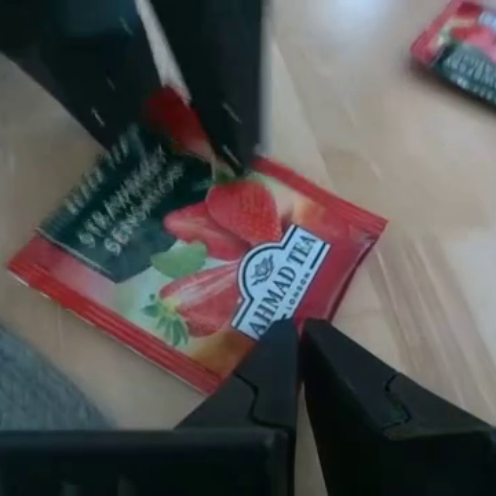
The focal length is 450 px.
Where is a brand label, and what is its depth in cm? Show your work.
Location: (281, 263)
Endpoints: (243, 330), (301, 229)
Size in pixels = sqrt((301 - 243)^2 + (330 - 229)^2) = 116 px
True size ≈ 3.2 cm
Depth = focal length * true size / size in pixels = 450 * 3.2 / 116 = 12.4 cm
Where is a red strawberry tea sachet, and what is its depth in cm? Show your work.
Location: (266, 234)
Endpoints: (134, 349), (240, 176)
Size in pixels = sqrt((240 - 134)^2 + (349 - 176)^2) = 203 px
True size ≈ 5.8 cm
Depth = focal length * true size / size in pixels = 450 * 5.8 / 203 = 12.9 cm
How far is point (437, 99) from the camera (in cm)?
17.3
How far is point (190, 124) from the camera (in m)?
0.139
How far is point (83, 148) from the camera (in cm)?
14.0
